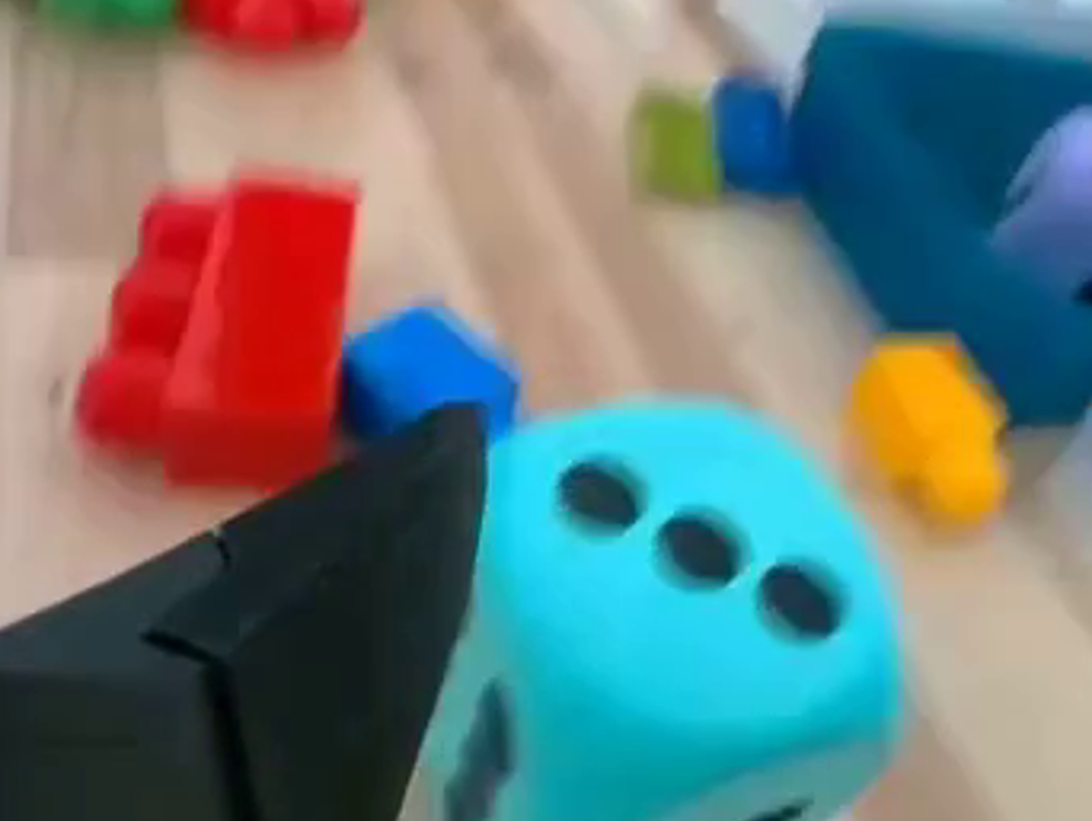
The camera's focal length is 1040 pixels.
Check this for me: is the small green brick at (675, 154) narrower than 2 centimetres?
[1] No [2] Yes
1
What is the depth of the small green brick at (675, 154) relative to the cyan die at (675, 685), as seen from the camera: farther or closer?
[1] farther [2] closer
1
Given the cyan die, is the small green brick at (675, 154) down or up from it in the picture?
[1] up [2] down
1
